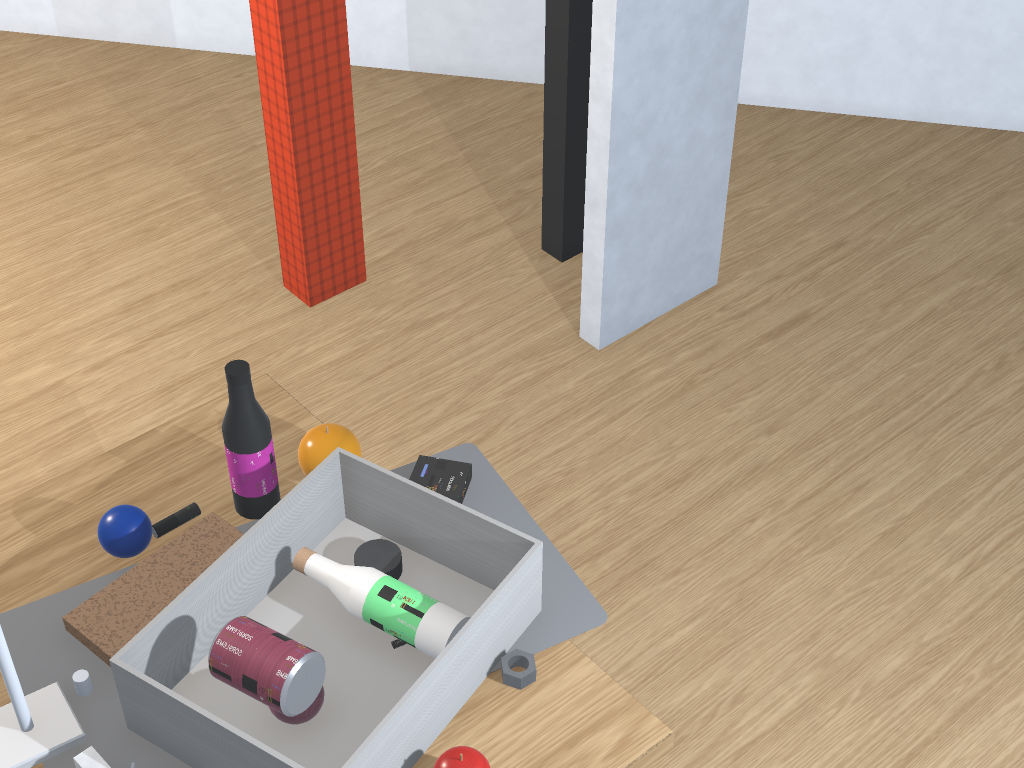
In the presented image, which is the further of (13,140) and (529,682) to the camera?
(13,140)

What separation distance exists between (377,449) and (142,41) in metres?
1.835

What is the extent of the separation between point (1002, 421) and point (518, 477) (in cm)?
98.4

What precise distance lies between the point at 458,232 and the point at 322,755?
6.551ft

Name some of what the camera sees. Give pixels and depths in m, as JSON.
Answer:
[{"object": "cylinder", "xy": [380, 557], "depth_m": 1.841}, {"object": "battery", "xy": [175, 520], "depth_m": 1.908}]

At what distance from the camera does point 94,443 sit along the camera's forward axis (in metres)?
2.938

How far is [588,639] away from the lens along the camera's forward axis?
2563 mm

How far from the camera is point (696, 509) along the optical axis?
2.802 m

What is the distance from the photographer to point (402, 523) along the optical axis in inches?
73.37

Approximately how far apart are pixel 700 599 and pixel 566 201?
3.432ft

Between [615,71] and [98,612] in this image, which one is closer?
[98,612]

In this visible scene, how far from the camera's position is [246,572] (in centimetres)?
176.7

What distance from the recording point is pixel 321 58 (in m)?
2.937

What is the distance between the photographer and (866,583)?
266.2 centimetres

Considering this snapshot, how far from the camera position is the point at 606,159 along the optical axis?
112.41 inches

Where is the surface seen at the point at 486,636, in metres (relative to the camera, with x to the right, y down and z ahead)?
(-0.029, 0.286, 1.691)

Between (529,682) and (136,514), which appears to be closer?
(529,682)

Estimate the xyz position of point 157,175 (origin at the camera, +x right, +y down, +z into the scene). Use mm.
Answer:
(-873, -513, 3677)
